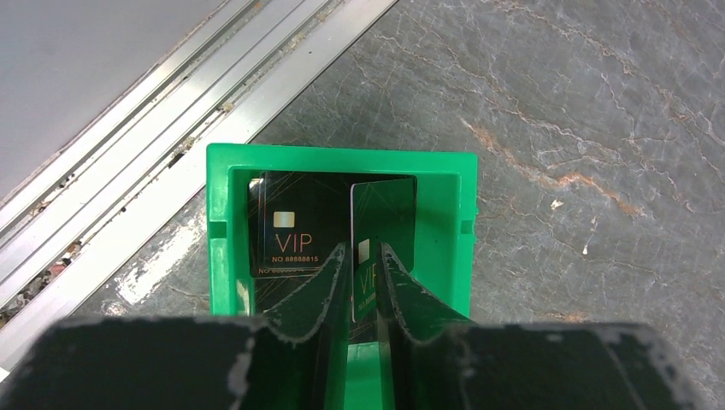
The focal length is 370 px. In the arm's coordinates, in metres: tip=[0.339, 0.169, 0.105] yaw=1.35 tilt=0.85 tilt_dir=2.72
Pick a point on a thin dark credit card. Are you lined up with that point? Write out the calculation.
Thin dark credit card: pixel (384, 198)
Going straight down, the gripper lands at: (340, 234)
Gap right in the image ~ 0.021 m
Gap up in the image ~ 0.020 m
Image right, in the arm's axes = (cos(yaw), sin(yaw)) = (cos(1.35), sin(1.35)) = (0.219, 0.976)
Image up, in the arm's axes = (-sin(yaw), cos(yaw)) = (-0.976, 0.219)
Move = gap right * image right + gap up * image up = 0.021 * (0.219, 0.976) + 0.020 * (-0.976, 0.219) = (-0.015, 0.025) m
New position = tip + move = (0.339, 0.169) + (-0.015, 0.025) = (0.324, 0.194) m
Length of the move = sqrt((-0.015)**2 + 0.025**2) = 0.029 m
Lined up (within 0.02 m)? 0.029 >= 0.02, so no
